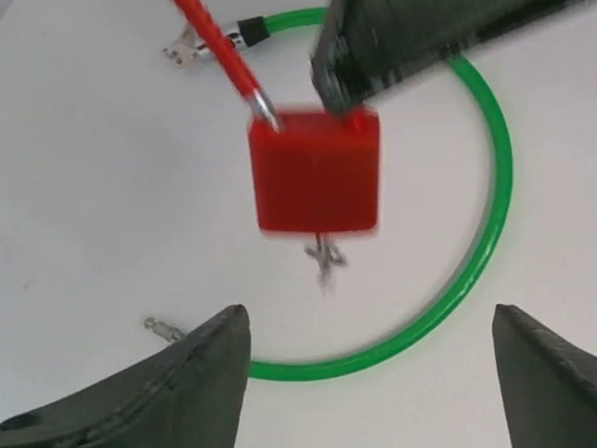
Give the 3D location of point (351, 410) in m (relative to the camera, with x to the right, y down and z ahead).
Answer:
(0.037, 0.130, 0.369)

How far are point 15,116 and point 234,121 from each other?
205 millimetres

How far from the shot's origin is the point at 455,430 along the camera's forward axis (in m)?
0.345

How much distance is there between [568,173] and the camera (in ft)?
1.177

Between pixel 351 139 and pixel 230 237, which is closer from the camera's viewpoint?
pixel 351 139

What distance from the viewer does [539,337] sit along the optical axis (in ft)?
0.358

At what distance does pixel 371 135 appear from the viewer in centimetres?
13.5

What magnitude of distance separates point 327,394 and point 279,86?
0.240 meters

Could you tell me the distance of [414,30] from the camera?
4.71 inches

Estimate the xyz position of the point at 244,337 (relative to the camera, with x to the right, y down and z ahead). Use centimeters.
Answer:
(-1.4, 3.1, 15.2)

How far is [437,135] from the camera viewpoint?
0.394 meters

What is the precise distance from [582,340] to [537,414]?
10.47 inches

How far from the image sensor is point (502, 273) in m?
0.358

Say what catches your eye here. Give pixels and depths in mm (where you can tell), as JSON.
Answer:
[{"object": "small key", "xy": [323, 255]}, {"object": "red padlock", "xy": [314, 173], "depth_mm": 138}]

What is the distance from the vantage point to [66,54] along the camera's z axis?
51.4cm

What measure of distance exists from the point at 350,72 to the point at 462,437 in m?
0.297

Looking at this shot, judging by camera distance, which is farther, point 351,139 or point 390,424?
point 390,424
